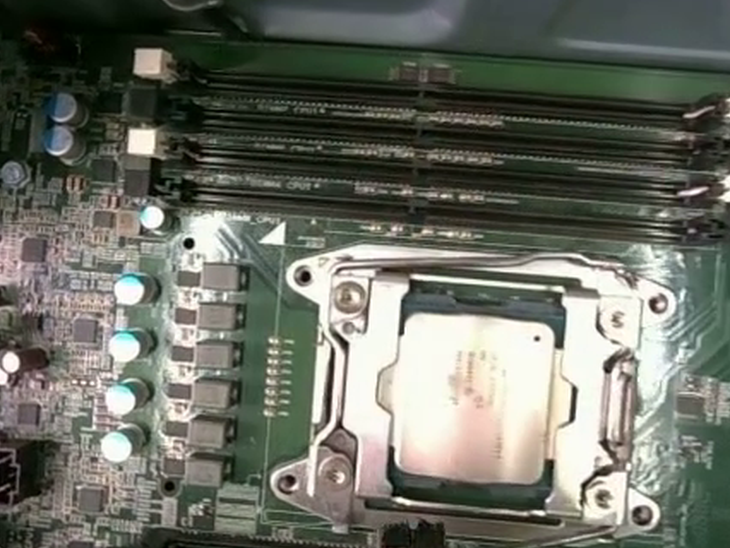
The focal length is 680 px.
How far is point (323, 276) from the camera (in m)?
0.181
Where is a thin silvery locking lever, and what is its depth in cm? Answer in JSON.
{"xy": [556, 542], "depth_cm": 17.8}
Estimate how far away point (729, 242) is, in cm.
17.8
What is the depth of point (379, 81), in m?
0.181
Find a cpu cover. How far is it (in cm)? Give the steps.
Position in the image: (347, 377)
Edge pixels: (315, 382), (637, 404)
Size in the image = √((637 - 315)² + (404 - 382)²) = 323 px
Physical size ≈ 8.3 cm
Distance = focal length × physical size / size in the image = 680 × 8.3 / 323 = 17.5 cm
